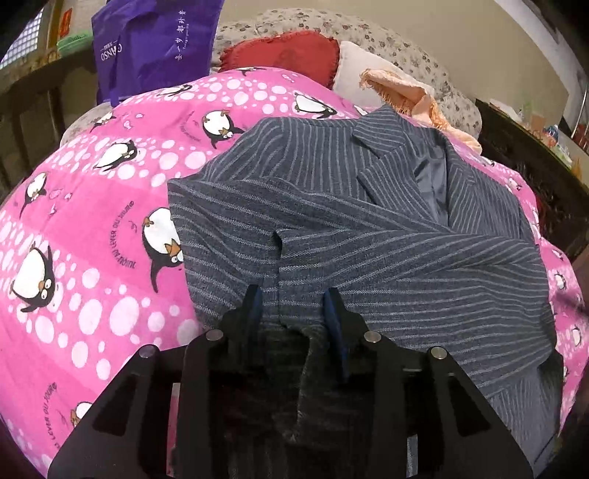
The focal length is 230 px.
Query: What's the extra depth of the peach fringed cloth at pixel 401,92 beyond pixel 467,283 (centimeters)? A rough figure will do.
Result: 40cm farther.
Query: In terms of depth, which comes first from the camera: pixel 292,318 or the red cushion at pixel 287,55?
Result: Pixel 292,318 is closest.
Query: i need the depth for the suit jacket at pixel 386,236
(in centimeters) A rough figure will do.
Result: Roughly 13cm from the viewpoint.
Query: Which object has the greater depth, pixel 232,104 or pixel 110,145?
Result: The more distant is pixel 232,104.
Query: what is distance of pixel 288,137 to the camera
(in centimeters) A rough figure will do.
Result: 17cm, roughly.
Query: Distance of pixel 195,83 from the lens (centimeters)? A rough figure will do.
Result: Somewhere near 23cm.
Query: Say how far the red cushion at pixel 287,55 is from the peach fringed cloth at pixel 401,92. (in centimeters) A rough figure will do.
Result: About 39cm, straight-line.
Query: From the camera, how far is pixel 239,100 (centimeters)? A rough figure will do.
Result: Around 22cm.
